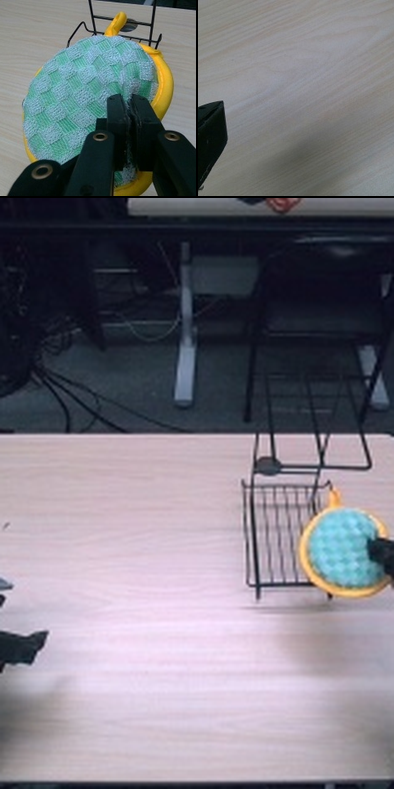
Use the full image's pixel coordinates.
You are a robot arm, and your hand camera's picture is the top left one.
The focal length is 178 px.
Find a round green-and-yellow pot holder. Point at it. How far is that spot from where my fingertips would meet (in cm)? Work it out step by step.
Where the fingertips would meet: at (124, 108), depth ~ 11.2 cm
Round green-and-yellow pot holder: at (93, 101), depth ~ 11.2 cm
Ahead = object depth - fingertip depth = 11.2 - 11.2 = 0.0 cm
Right of the fingertips ~ -1.9 cm
Down from the fingertips ~ -0.4 cm
Distance = sqrt(ahead**2 + right**2 + down**2) = sqrt(0.0**2 + (-1.9)**2 + (-0.4)**2) = 1.9 cm
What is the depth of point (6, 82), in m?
0.334
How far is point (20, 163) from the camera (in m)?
0.246
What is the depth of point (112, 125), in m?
0.077
